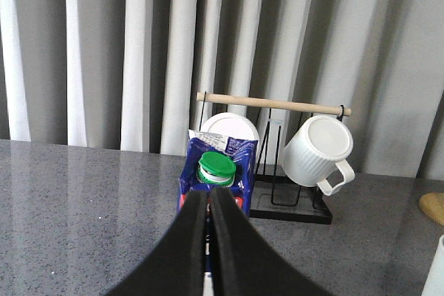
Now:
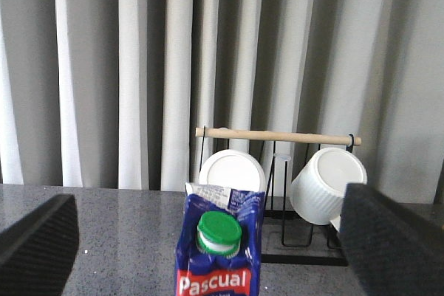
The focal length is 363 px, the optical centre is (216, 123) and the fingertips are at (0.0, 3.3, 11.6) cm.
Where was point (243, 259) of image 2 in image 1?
[236, 188]
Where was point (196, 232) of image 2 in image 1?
[197, 167]
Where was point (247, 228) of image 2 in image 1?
[241, 167]
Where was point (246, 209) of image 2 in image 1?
[241, 152]
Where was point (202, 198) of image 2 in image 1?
[203, 142]
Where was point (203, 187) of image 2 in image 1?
[204, 134]
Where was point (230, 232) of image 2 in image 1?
[226, 167]
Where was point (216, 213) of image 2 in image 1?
[215, 153]
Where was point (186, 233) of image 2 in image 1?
[189, 167]
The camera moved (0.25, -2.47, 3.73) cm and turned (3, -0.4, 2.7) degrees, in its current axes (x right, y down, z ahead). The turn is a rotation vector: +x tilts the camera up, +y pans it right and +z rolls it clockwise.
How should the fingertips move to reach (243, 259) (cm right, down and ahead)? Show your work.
In image 1: (236, 188)
Lens distortion: small
With the camera's turn undone = (236, 188) rotated by (-3, 0.4, -2.7) degrees = (242, 207)
Shift in y = 207 - 259 = -52 px
Pixels from centre = 207 - 123 = 84 px
Depth = (focal length * move down - pixels from centre * move ahead) / shift = (363 * (-2.47) - 84 * 3.73) / (-52) = (-896.61 - 313.32) / (-52) = -1209.93 / (-52) = 23.3 cm
Right of the camera = (x - centre x) * depth / focal length = (243 - 216) * 23.3 / 363 = 1.7 cm
Down from the camera = (y - centre y) * depth / focal length = (259 - 123) * 23.3 / 363 = 8.7 cm
Offset = (right, down, depth) - fingertips = (1.7, 8.7, 23.3) - (0.0, 3.3, 11.6) = (1.7, 5.4, 11.7) cm
Would closing now pinch that exact spot? no
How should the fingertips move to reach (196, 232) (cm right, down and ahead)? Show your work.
In image 1: (197, 167)
Lens distortion: small
With the camera's turn undone = (197, 167) rotated by (-3, 0.4, -2.7) degrees = (202, 187)
Shift in y = 187 - 232 = -45 px
Pixels from centre = 187 - 123 = 64 px
Depth = (focal length * move down - pixels from centre * move ahead) / shift = (363 * (-2.47) - 64 * 3.73) / (-45) = (-896.61 - 238.72) / (-45) = -1135.33 / (-45) = 25.2 cm
Right of the camera = (x - centre x) * depth / focal length = (196 - 216) * 25.2 / 363 = -1.4 cm
Down from the camera = (y - centre y) * depth / focal length = (232 - 123) * 25.2 / 363 = 7.6 cm
Offset = (right, down, depth) - fingertips = (-1.4, 7.6, 25.2) - (0.0, 3.3, 11.6) = (-1.4, 4.3, 13.6) cm
Would closing now pinch that exact spot? no
